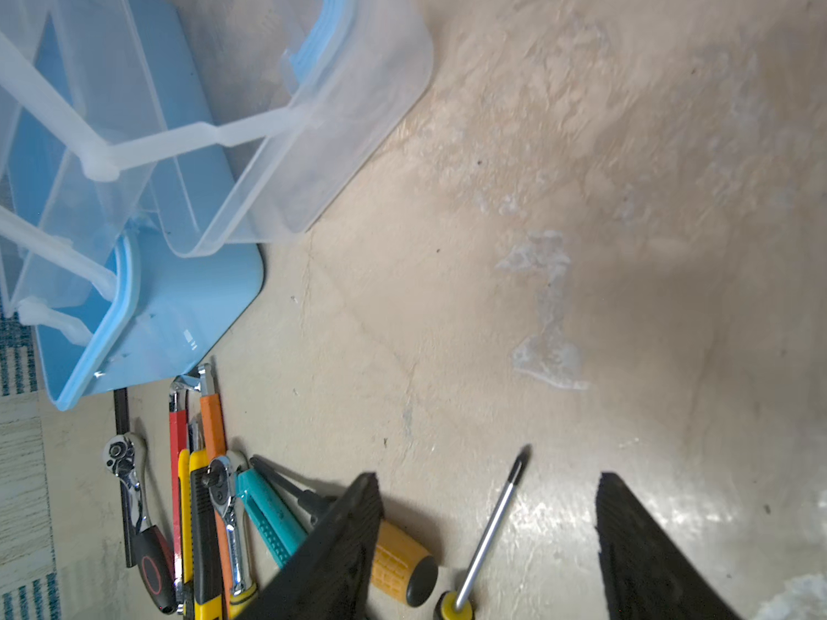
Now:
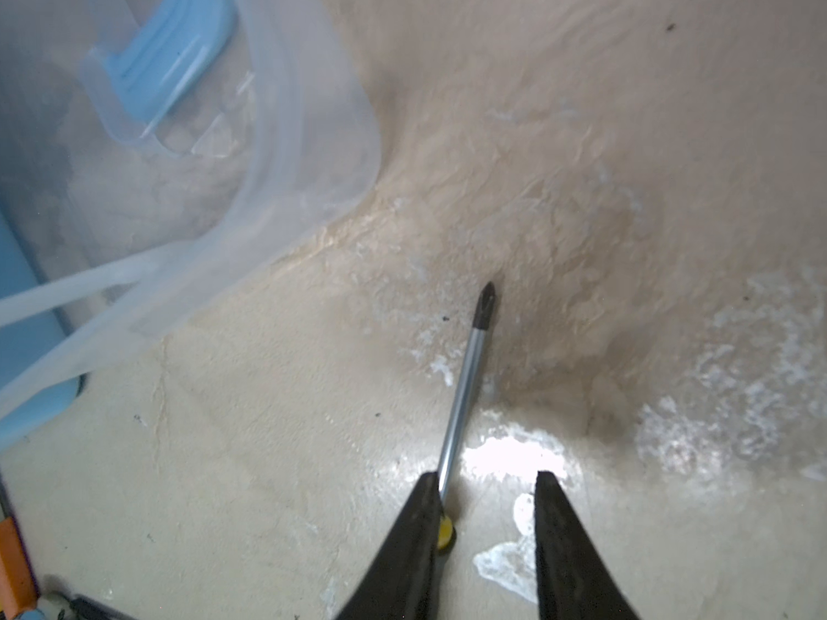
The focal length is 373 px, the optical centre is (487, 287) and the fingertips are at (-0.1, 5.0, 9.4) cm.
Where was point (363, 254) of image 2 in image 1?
[426, 134]
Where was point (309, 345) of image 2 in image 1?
[394, 211]
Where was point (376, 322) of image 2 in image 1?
[435, 180]
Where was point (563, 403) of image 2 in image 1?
[565, 201]
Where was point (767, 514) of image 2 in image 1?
[747, 253]
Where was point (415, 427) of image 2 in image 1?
[463, 252]
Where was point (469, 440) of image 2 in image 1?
[500, 252]
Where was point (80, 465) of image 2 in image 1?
[258, 344]
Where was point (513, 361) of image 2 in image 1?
[527, 179]
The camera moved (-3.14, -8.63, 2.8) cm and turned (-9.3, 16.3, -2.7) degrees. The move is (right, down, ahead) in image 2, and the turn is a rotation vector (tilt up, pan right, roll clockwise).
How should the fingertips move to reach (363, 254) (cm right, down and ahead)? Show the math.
Same point in image 1: (426, 134)
Lens distortion: small
With the camera's turn undone = (426, 134) rotated by (9.3, -16.3, 2.7) degrees = (307, 31)
Parallax in y = 31 - 254 = -223 px
Pixels from centre = 31 - 287 = -256 px
Depth = (focal length · move down - pixels from centre · move ahead) / parallax = (373 · (-8.63) - (-256) · 2.8) / (-223) = (-3218.99 - (-716.8)) / (-223) = -2502.19 / (-223) = 11.2 cm
Right of the camera = (x - centre x) · depth / focal length = (363 - 487) · 11.2 / 373 = -3.7 cm
Down from the camera = (y - centre y) · depth / focal length = (254 - 287) · 11.2 / 373 = -1.0 cm
From the fingertips = (right, down, depth) - fingertips = (-3.7, -1.0, 11.2) - (-0.1, 5.0, 9.4) = (-3.6, -6.0, 1.8) cm
Between the fingers? no
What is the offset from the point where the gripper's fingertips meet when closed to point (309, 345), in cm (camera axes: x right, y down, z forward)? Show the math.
Same point in image 1: (394, 211)
Lens distortion: small
With the camera's turn undone = (394, 211) rotated by (9.3, -16.3, 2.7) degrees = (266, 123)
Parallax in y = 123 - 345 = -222 px
Pixels from centre = 123 - 287 = -164 px
Depth = (focal length · move down - pixels from centre · move ahead) / parallax = (373 · (-8.63) - (-164) · 2.8) / (-222) = (-3218.99 - (-459.2)) / (-222) = -2759.79 / (-222) = 12.4 cm
Right of the camera = (x - centre x) · depth / focal length = (309 - 487) · 12.4 / 373 = -5.9 cm
Down from the camera = (y - centre y) · depth / focal length = (345 - 287) · 12.4 / 373 = 1.9 cm
From the fingertips = (right, down, depth) - fingertips = (-5.9, 1.9, 12.4) - (-0.1, 5.0, 9.4) = (-5.8, -3.1, 3.0) cm
Between the fingers? no
